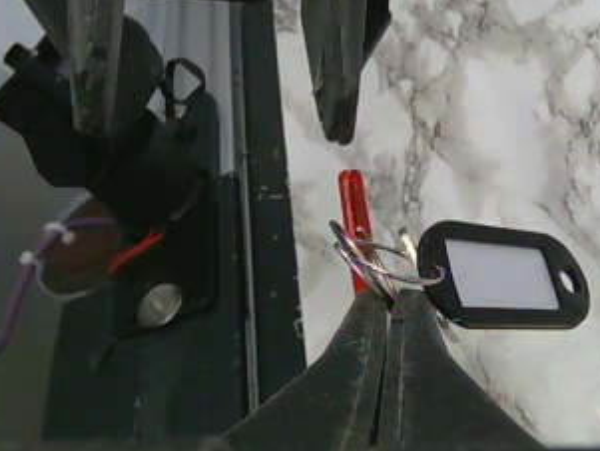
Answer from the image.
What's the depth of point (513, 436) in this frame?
7.9 centimetres, roughly.
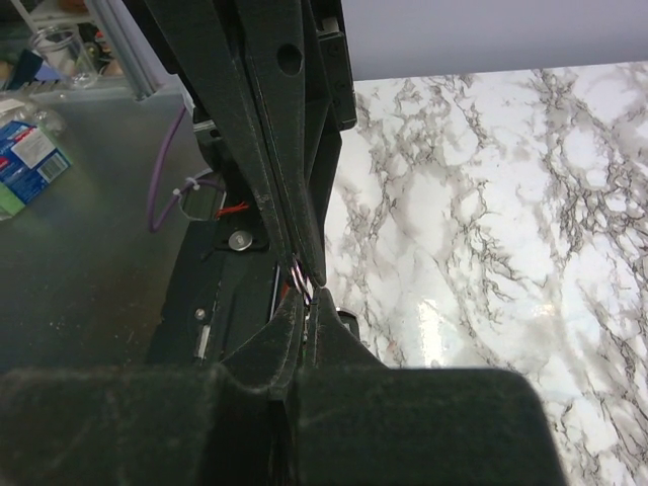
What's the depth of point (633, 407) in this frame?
33.6 centimetres, roughly.
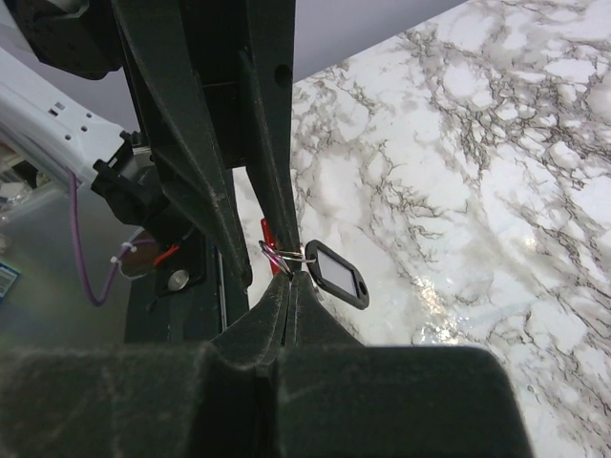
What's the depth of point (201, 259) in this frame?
47.3 centimetres, roughly.
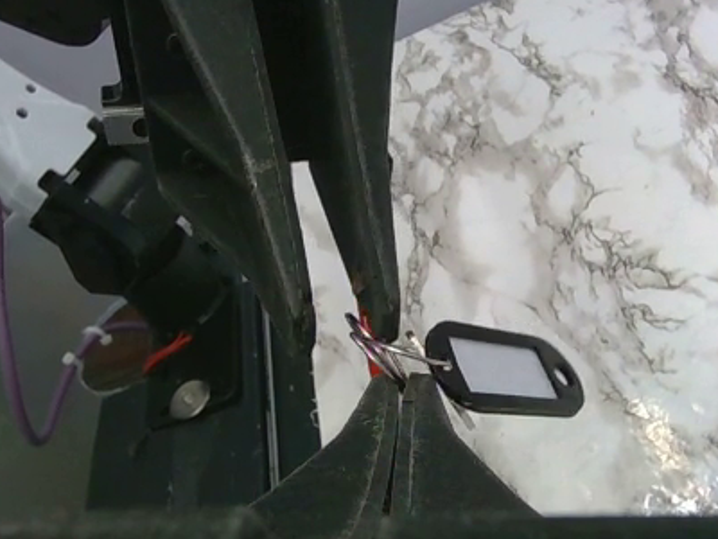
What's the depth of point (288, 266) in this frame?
14.2 centimetres, roughly.
